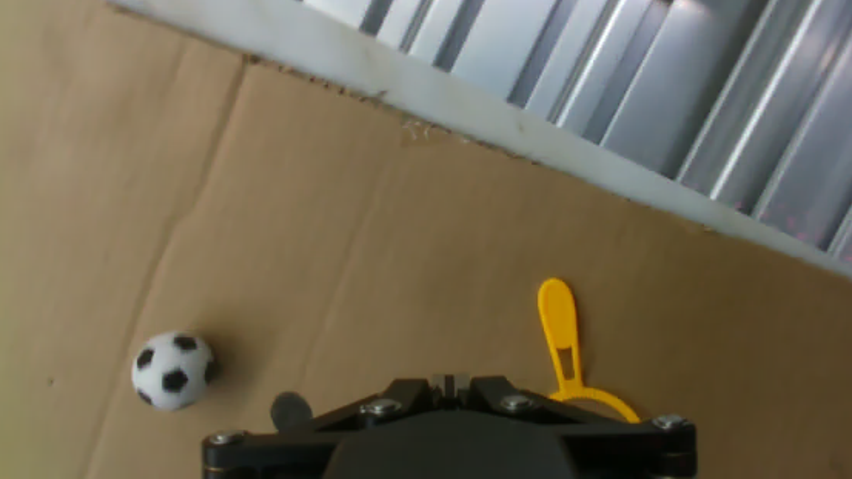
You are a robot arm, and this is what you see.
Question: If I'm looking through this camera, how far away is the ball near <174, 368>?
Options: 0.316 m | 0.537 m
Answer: 0.316 m

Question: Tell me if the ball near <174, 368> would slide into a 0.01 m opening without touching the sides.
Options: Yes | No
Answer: No

